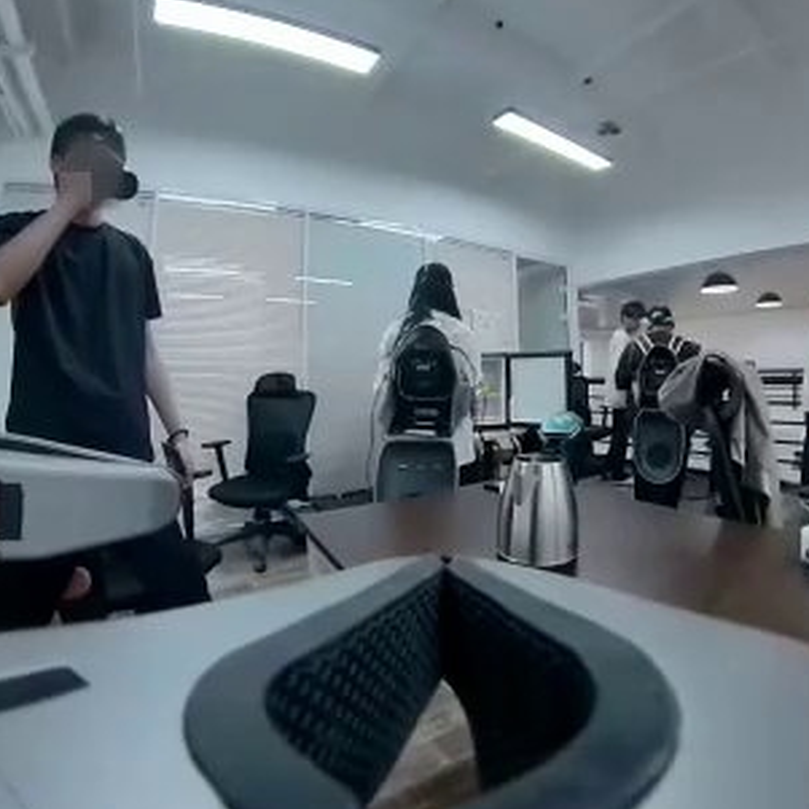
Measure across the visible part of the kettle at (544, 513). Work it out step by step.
True size ≈ 14.1 cm
Edge pixels: (498, 513), (576, 513)
Size in the image = 576 - 498 = 78 px
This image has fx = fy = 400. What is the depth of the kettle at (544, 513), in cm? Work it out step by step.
Depth = focal length * true size / size in the image = 400 * 14.1 / 78 = 72.3 cm
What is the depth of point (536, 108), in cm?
347.9
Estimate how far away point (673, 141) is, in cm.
372.7
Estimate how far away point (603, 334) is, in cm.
533.8
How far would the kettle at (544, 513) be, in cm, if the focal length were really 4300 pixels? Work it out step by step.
Depth = focal length * true size / size in the image = 4300 * 14.1 / 78 = 777.3 cm
